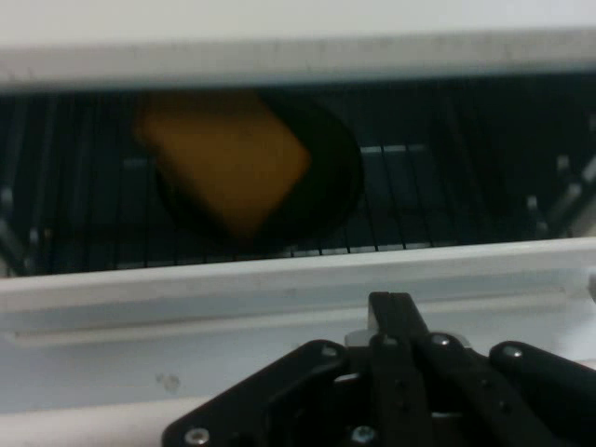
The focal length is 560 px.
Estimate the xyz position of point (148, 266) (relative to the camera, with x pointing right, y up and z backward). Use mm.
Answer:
(-124, -36, -468)

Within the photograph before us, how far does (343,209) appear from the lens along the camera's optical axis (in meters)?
0.415

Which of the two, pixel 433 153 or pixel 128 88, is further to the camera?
pixel 433 153

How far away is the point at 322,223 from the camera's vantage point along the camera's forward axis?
1.372ft

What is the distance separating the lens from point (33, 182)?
1.352 ft

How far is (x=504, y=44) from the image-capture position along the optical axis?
224mm

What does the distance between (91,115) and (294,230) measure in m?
0.245

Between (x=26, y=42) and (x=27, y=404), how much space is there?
305 millimetres

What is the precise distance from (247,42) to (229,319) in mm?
275

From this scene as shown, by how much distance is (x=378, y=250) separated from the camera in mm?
487

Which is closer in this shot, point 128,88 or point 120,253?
point 128,88

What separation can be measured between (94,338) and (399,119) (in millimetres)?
343

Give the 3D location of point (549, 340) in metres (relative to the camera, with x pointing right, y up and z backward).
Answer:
(0.205, -0.096, -0.463)

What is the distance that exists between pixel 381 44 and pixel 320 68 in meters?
0.025

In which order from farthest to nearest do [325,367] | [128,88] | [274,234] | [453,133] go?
[453,133], [274,234], [128,88], [325,367]

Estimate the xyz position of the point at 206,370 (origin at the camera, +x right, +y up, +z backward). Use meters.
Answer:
(-0.071, -0.113, -0.434)

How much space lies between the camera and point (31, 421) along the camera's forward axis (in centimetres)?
40.8

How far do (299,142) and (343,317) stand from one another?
0.477 feet

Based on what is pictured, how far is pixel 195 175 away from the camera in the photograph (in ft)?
1.349

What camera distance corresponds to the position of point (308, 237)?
417mm

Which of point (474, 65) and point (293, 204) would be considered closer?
point (474, 65)

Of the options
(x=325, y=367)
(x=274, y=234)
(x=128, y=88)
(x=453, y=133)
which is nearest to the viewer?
(x=325, y=367)

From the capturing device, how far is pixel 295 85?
23.2 cm
